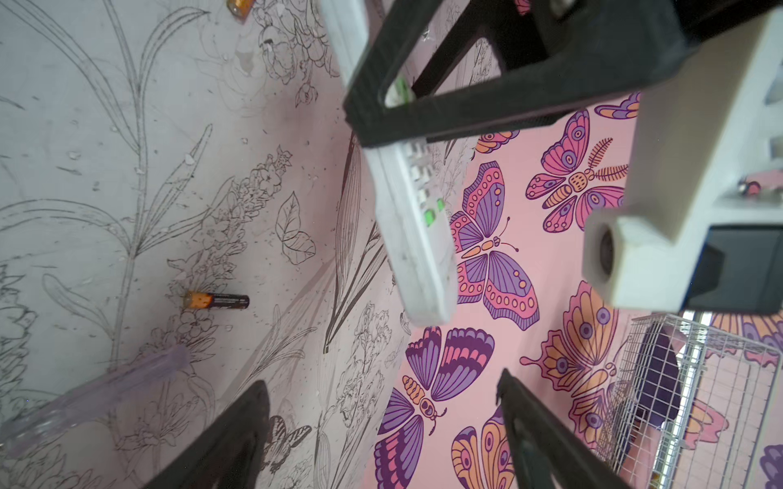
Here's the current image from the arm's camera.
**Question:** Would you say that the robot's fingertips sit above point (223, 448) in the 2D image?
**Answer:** yes

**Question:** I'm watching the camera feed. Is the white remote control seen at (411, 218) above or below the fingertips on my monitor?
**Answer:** above

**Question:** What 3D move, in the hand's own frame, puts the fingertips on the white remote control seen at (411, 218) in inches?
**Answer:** right 0 inches / up 2 inches / forward 1 inch

